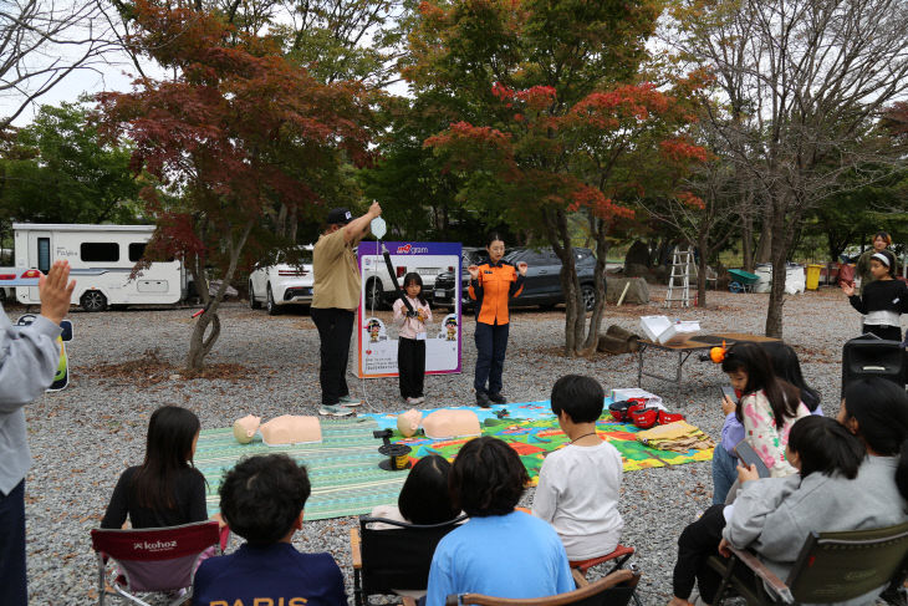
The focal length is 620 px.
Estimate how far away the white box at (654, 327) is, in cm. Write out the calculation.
Endpoints: (639, 325), (672, 325)
True size ~ 34.3 cm
Apparent size = 672 - 639 = 33 px
Depth = focal length * true size / apparent size = 620 * 34.3 / 33 = 644.4 cm
